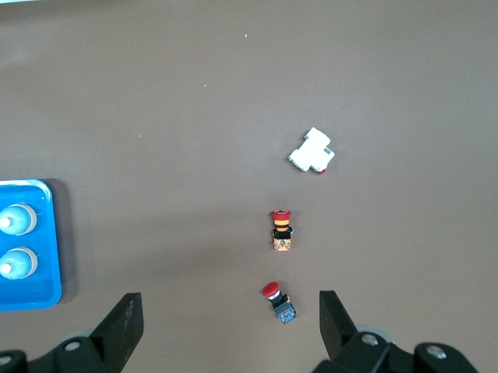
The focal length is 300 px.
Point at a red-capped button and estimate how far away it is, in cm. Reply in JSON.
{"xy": [272, 287], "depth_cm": 60.9}
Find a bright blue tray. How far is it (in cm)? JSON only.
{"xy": [36, 291], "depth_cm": 63.2}
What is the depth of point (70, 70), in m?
0.60
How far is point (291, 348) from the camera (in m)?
0.64
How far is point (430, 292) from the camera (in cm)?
62.7
